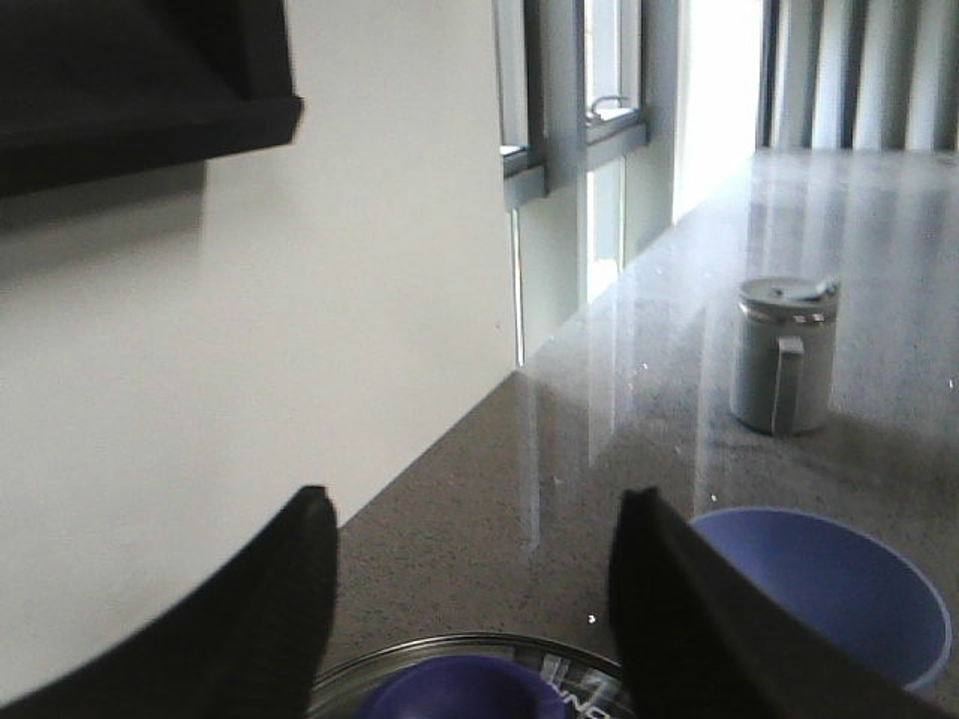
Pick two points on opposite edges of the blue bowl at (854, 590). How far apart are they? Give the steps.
Physical size ~ 14.5 cm
Edge pixels: (732, 509), (949, 654)
Size in the image = sqrt((949 - 732)**2 + (654 - 509)**2) = 261 px
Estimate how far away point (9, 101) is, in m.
0.273
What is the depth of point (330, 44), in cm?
48.7
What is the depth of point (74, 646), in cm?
37.9
